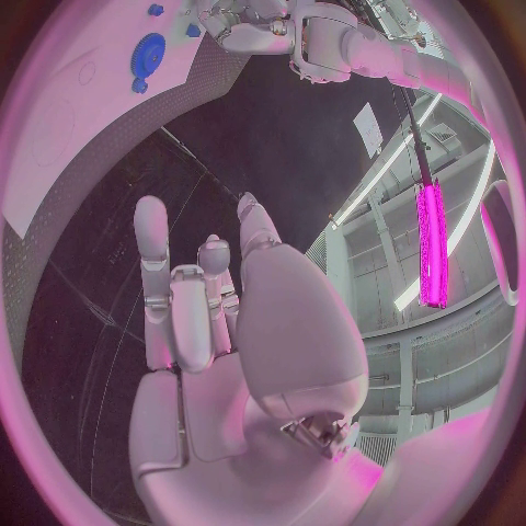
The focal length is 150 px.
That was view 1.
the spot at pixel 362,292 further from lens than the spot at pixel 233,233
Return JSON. {"answer": true}
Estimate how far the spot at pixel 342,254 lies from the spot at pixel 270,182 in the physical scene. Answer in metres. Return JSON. {"answer_m": 2.02}
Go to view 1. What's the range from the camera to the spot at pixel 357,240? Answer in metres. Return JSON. {"answer_m": 2.52}
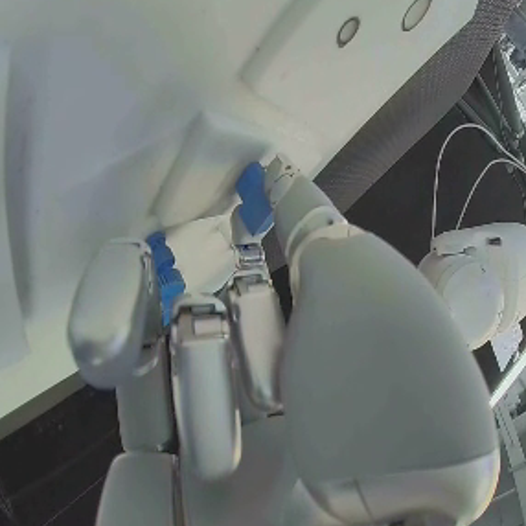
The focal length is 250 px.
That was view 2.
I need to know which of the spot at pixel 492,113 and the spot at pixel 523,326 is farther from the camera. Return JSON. {"answer": "spot at pixel 523,326"}
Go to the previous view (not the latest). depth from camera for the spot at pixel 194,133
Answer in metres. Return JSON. {"answer_m": 0.74}
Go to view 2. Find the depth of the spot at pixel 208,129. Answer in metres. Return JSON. {"answer_m": 0.09}
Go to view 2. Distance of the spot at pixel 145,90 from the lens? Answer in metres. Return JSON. {"answer_m": 0.07}
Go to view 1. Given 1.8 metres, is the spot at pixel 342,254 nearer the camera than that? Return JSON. {"answer": false}
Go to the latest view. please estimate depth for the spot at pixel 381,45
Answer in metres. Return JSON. {"answer_m": 0.10}
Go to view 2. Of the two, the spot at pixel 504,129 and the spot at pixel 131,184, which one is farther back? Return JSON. {"answer": "spot at pixel 504,129"}
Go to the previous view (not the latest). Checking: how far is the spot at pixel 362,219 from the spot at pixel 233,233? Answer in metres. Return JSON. {"answer_m": 2.78}
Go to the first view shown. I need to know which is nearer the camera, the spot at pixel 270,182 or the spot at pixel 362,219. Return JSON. {"answer": "spot at pixel 270,182"}
